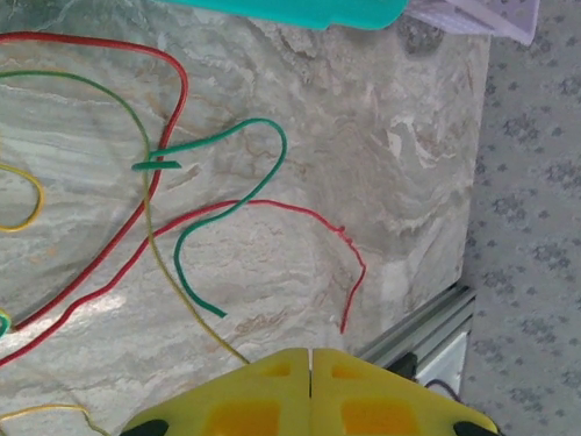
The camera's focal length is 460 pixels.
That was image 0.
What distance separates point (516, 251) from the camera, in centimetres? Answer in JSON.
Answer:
{"answer_cm": 66.3}
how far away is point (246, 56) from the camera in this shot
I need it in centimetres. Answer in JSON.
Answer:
{"answer_cm": 27.0}
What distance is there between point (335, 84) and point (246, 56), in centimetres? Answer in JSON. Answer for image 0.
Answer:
{"answer_cm": 9.2}
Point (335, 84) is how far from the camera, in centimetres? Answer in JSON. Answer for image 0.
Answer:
{"answer_cm": 34.0}
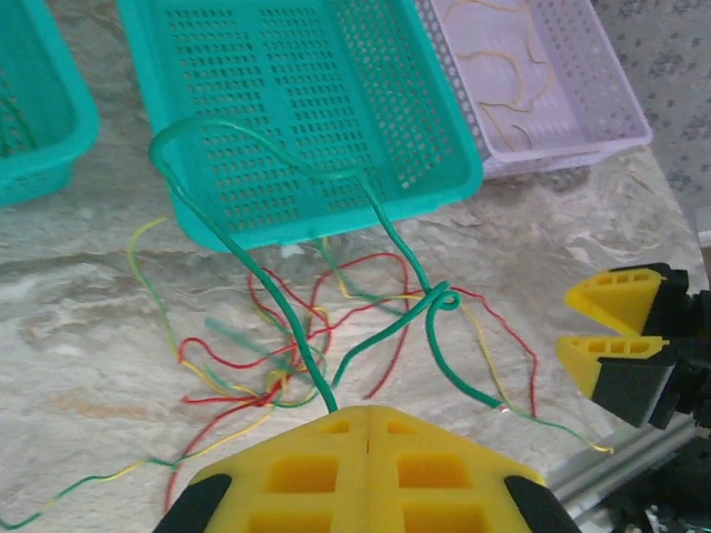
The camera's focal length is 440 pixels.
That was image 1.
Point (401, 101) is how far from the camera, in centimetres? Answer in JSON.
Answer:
{"answer_cm": 44.7}
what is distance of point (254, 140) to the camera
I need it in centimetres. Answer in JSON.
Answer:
{"answer_cm": 43.8}
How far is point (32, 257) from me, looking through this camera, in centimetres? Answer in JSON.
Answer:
{"answer_cm": 34.9}
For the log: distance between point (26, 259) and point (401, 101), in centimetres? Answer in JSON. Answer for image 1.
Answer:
{"answer_cm": 36.6}
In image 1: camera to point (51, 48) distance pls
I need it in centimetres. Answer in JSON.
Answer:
{"answer_cm": 29.5}
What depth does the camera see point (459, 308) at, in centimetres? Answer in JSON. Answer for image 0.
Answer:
{"answer_cm": 67.0}
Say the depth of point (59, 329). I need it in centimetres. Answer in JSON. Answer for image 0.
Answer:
{"answer_cm": 21.9}
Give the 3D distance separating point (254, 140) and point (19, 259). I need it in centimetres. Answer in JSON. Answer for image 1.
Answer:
{"answer_cm": 22.6}
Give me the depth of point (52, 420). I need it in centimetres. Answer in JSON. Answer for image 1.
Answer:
{"answer_cm": 32.3}
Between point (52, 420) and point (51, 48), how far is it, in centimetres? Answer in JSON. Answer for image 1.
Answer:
{"answer_cm": 26.7}
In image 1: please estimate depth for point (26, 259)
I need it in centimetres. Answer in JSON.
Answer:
{"answer_cm": 34.7}
